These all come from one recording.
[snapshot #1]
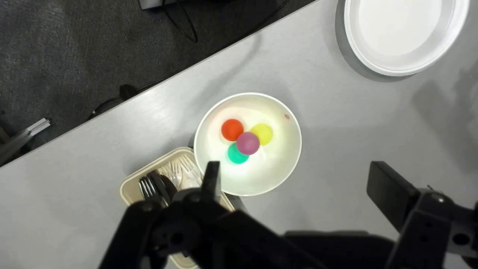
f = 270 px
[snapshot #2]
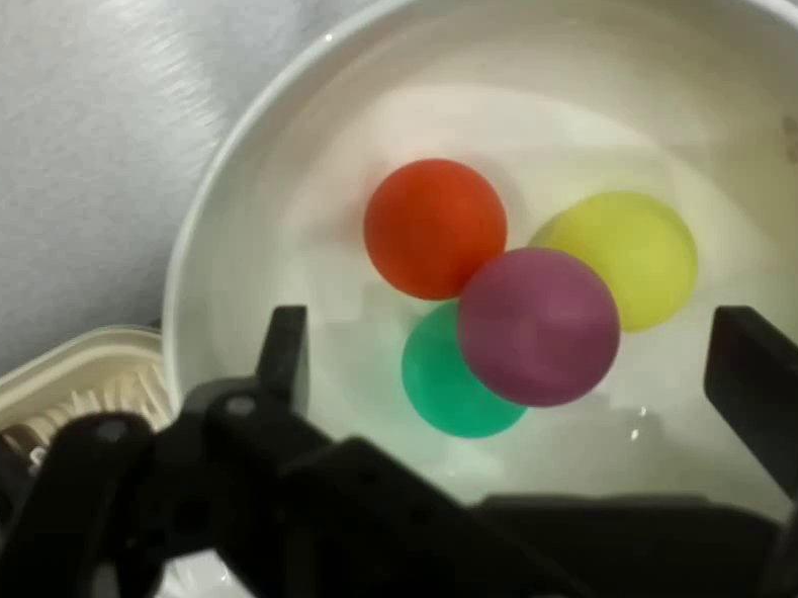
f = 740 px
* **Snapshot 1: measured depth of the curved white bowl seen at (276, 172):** 487 millimeters
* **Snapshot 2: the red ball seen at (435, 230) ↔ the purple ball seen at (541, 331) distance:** 46 millimeters
